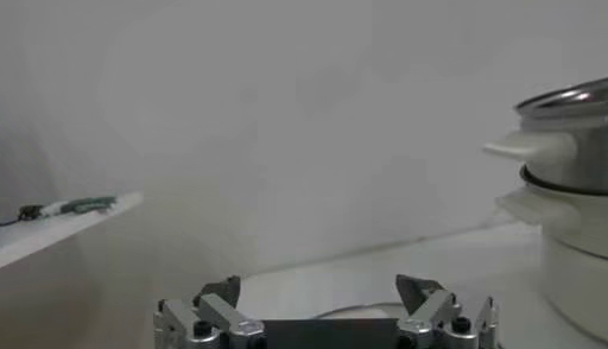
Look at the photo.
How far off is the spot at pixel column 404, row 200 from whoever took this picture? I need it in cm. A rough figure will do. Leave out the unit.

70

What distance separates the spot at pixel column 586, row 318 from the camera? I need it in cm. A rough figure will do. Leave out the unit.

36

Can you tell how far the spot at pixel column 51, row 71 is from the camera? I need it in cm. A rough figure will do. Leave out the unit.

70

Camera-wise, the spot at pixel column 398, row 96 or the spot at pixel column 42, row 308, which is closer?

spot at pixel column 398, row 96

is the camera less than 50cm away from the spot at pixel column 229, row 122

No.

